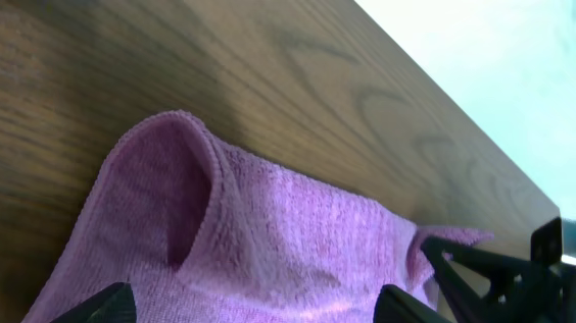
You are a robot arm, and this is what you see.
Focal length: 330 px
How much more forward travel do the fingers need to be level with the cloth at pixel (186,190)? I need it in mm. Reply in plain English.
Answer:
Still 70 mm.
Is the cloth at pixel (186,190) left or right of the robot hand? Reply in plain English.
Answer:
Confirmed: left.
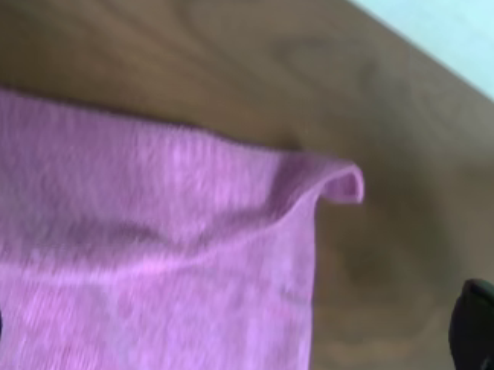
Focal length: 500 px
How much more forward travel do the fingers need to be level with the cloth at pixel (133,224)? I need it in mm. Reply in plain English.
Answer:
Still 137 mm.
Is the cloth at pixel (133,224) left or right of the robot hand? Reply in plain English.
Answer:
Confirmed: left.
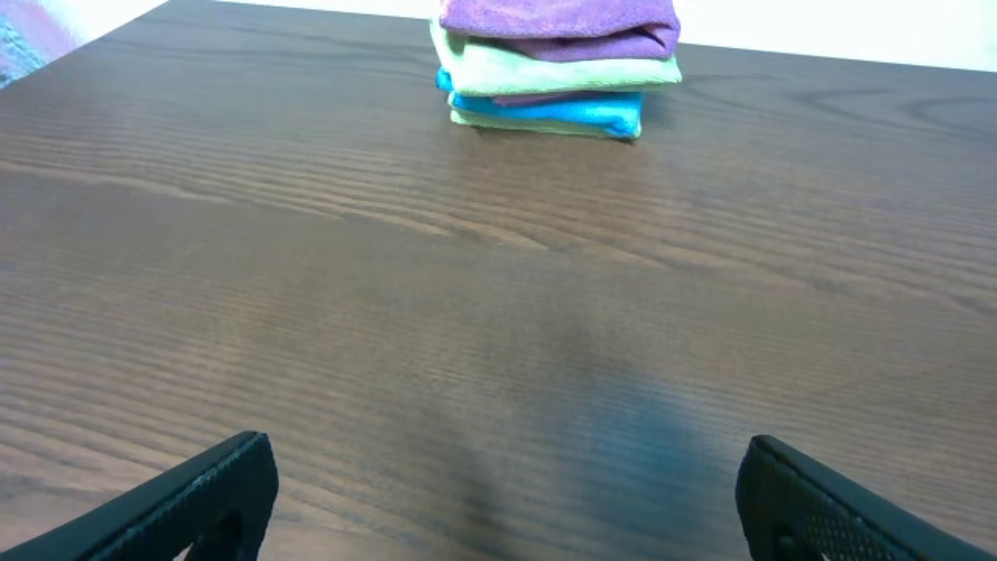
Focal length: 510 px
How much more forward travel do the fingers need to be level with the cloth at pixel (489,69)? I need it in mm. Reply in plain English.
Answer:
Still 303 mm.
